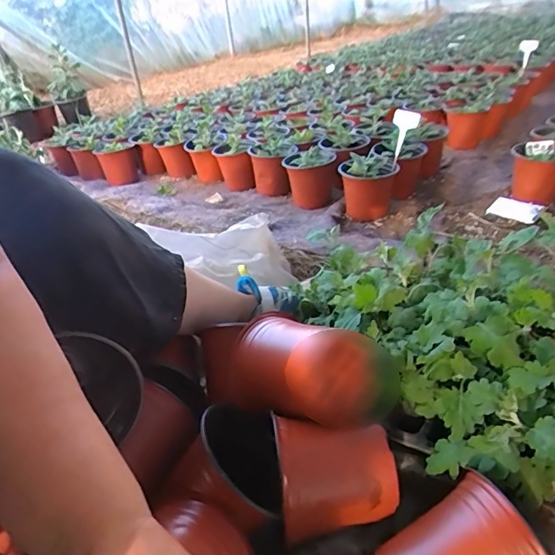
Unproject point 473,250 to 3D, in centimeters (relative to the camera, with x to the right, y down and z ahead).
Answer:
(25.5, -3.5, 59.8)

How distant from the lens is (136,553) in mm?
238

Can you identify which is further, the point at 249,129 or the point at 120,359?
the point at 249,129

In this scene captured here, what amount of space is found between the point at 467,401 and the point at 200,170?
1110 mm

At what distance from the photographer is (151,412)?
1.656 ft

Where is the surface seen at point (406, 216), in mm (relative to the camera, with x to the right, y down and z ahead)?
(288, -137, 1027)

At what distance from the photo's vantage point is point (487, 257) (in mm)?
579

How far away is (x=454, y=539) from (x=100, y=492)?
0.957 ft

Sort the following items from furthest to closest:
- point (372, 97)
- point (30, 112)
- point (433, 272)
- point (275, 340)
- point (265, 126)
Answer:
1. point (30, 112)
2. point (372, 97)
3. point (265, 126)
4. point (433, 272)
5. point (275, 340)

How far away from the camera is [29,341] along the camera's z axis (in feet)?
0.94

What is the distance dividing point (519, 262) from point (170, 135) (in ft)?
4.00

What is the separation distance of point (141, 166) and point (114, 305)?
3.730 ft

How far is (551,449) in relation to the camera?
389 mm

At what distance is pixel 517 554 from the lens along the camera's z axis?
358 mm

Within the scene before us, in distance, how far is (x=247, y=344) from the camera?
1.801 feet

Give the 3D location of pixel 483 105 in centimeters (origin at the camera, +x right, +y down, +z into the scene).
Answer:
(53.9, -44.9, 120.2)

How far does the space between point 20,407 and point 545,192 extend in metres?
1.07

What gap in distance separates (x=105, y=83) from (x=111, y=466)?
2745 millimetres

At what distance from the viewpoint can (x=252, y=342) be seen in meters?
0.55

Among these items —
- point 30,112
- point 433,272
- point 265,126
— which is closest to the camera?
point 433,272

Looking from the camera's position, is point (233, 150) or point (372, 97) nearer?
point (233, 150)

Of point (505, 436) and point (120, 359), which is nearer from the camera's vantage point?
point (505, 436)

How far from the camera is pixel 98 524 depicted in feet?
0.80
